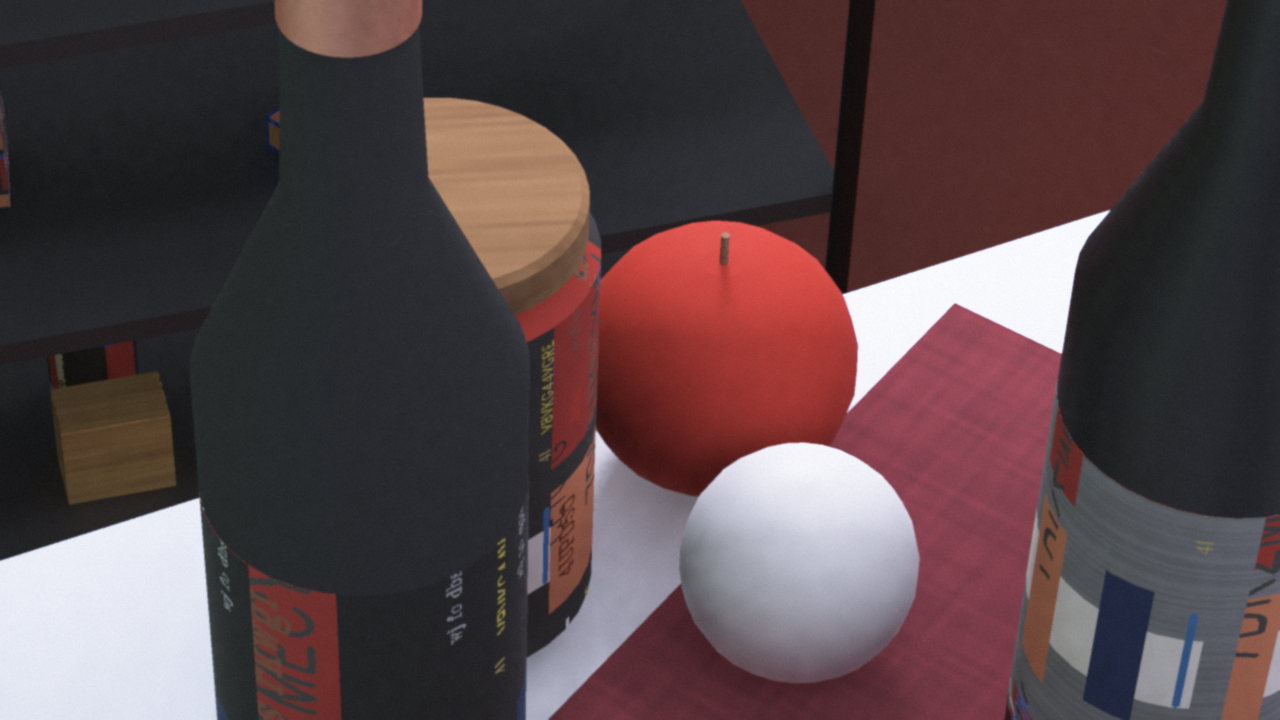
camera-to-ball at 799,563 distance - 90.8 centimetres
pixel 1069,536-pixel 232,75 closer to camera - Pixel 1069,536
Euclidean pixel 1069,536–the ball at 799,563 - 10.2 centimetres
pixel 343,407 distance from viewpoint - 73.7 centimetres
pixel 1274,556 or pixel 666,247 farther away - Pixel 666,247
